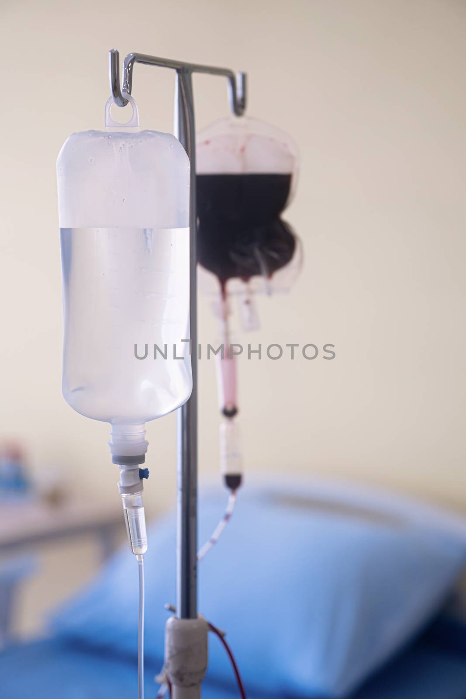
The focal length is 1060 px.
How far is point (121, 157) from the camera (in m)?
0.889
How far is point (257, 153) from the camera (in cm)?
103.9
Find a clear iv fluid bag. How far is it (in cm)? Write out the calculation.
Location: (123, 274)
Opposite edges: (126, 425), (132, 101)
Size in the image = √((132 - 126)² + (425 - 101)²) = 324 px
Actual size ≈ 27.0 cm
Distance from the camera = focal length × actual size / size in the image = 1060 × 27.0 / 324 = 88.3 cm
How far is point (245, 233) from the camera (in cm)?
104.7
